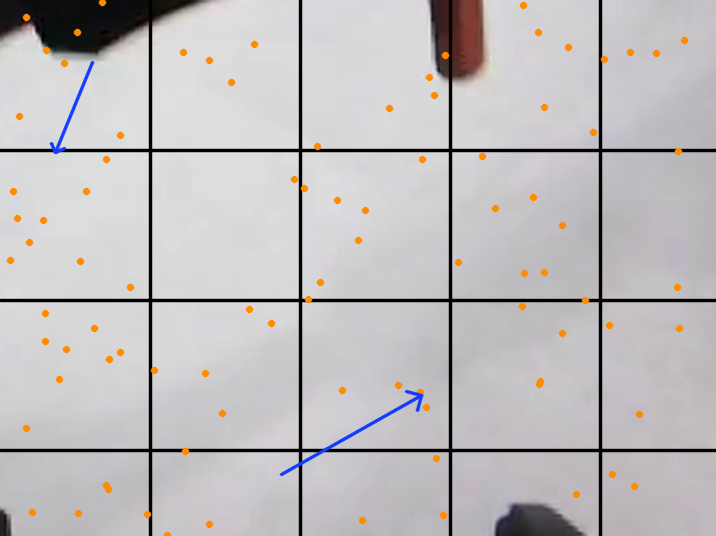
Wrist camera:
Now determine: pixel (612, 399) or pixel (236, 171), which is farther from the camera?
Pixel (236, 171).

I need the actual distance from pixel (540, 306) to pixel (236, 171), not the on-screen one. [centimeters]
Roughly 17.2cm.

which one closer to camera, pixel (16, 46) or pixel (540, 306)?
Pixel (540, 306).

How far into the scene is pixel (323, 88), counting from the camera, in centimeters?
Roughly 52.2cm.

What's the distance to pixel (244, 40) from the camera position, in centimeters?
Roughly 56.1cm.

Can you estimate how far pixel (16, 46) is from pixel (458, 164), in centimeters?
Roughly 31.5cm.

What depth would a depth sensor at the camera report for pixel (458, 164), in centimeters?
Roughly 46.8cm.

